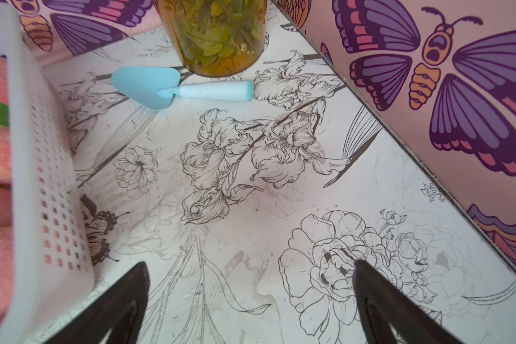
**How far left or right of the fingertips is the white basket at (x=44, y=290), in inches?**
left by 4.6 inches

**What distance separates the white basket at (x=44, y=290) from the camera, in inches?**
4.6 inches

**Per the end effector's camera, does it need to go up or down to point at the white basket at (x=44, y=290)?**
down

